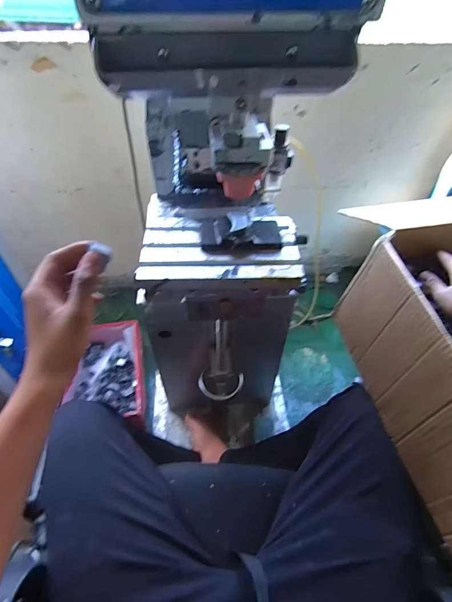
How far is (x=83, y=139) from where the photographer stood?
3.705ft

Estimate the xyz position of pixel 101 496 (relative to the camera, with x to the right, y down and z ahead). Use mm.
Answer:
(-173, 273, 465)

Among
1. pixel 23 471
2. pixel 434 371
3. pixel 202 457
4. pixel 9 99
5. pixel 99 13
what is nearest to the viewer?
pixel 99 13

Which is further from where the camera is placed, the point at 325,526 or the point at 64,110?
the point at 64,110

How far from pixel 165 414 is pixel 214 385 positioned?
419 mm

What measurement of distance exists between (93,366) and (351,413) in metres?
0.952

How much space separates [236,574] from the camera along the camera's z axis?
0.424m

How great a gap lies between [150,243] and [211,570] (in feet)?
1.411

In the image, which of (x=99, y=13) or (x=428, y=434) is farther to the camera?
(x=428, y=434)

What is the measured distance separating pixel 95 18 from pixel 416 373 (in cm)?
49.7

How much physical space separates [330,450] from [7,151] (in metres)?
1.266

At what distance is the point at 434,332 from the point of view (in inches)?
16.66

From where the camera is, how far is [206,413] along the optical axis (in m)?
1.011

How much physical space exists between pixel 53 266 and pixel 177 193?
0.632 ft

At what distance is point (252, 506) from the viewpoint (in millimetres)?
544

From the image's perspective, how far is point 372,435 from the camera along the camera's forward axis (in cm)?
50.1

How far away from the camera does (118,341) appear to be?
4.148 feet

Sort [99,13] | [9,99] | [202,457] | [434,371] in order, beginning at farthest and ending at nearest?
[9,99] > [202,457] > [434,371] > [99,13]

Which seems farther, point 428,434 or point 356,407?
point 356,407

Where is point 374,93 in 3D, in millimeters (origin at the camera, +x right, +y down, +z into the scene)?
(470, -658, 1055)

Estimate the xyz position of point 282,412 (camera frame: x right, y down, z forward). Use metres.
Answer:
(0.185, 0.367, 1.093)

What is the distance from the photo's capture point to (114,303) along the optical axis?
4.808 feet

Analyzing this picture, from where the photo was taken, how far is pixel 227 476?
58.2cm
